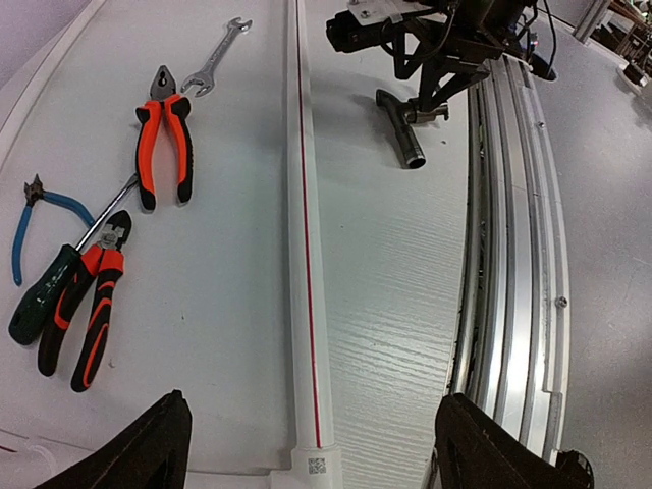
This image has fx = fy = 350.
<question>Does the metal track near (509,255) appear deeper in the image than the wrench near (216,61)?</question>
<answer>Nope</answer>
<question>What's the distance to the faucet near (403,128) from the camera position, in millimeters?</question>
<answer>339 millimeters</answer>
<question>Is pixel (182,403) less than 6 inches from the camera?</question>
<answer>Yep</answer>
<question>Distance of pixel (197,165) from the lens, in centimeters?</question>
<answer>32 centimeters</answer>
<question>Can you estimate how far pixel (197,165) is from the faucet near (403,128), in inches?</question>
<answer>8 inches</answer>
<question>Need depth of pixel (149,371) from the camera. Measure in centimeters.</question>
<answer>23 centimeters</answer>
